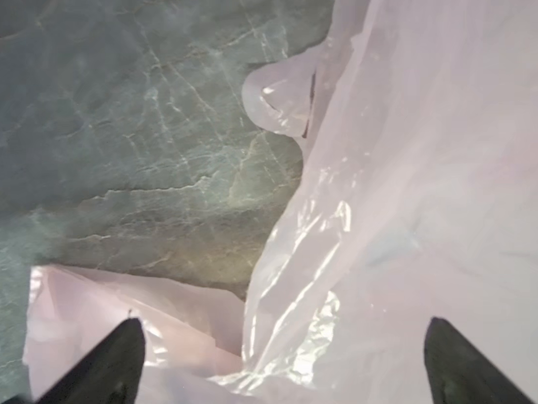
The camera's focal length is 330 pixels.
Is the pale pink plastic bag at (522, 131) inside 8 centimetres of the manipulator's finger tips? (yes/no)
No
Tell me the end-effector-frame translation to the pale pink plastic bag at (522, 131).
Right: 10.5 centimetres / up: 3.1 centimetres / forward: 7.2 centimetres
